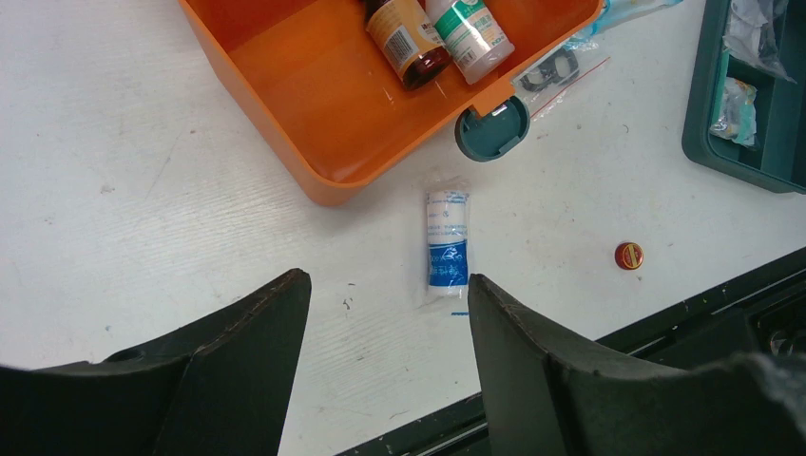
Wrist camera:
Compared with the jaws, is the wrapped bandage roll on the left or the right?
Answer: Right.
what is distance of the red cap to the camera
Use centimetres.
Answer: 38.2 cm.
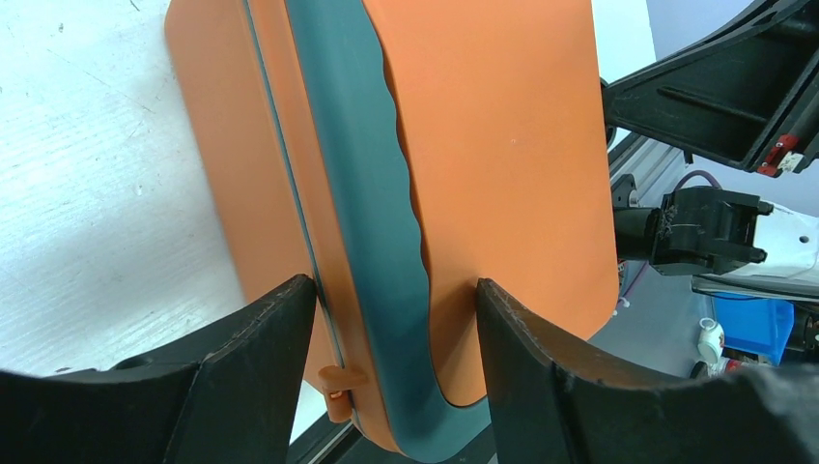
Compared with the jaws, is the kit at (503, 146) on the left or the right?
Answer: Right.
what is distance of the kit at (503, 146) to the camera
Use centimetres.
Answer: 15.4 cm.
